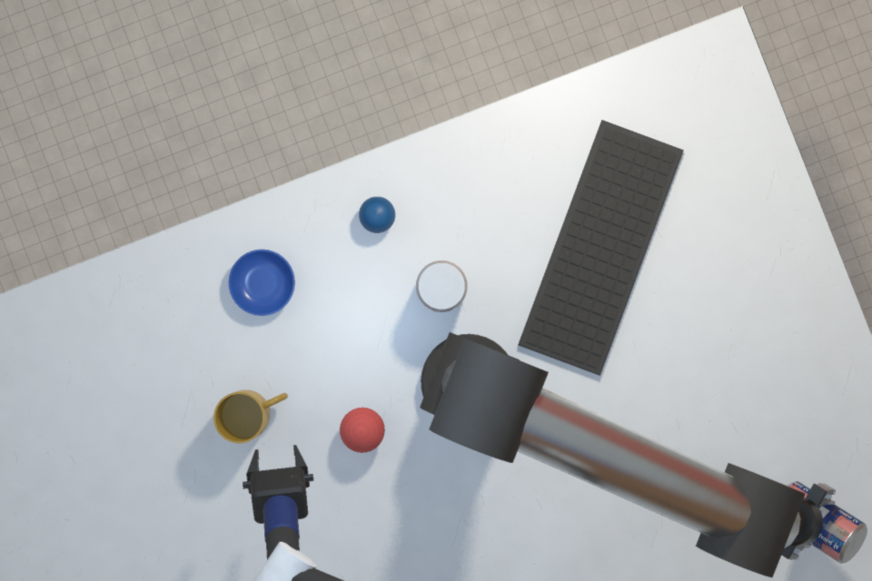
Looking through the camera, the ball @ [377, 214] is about 2.55 m away.
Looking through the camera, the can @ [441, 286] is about 2.49 m away.
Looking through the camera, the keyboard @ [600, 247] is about 2.59 m away.
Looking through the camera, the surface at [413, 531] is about 2.60 m away.
